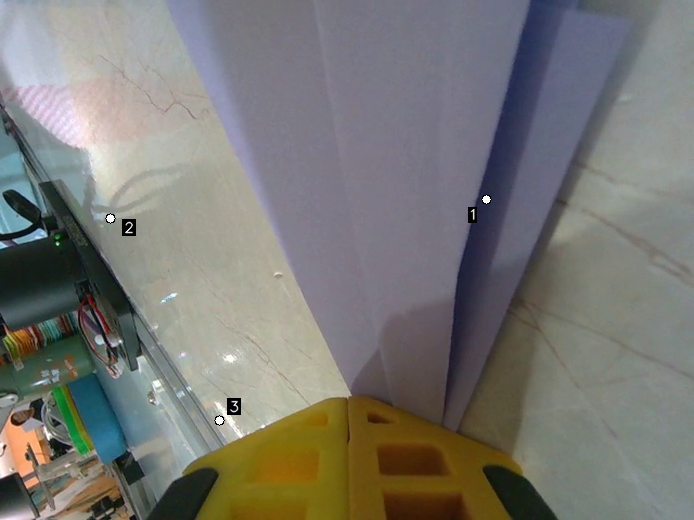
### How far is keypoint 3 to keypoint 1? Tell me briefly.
About 7.1 inches, straight-line.

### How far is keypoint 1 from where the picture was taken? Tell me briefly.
Estimated at 2.1 inches.

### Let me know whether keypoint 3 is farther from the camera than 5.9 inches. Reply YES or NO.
YES

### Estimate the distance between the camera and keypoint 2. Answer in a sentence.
Its depth is about 9.2 inches.

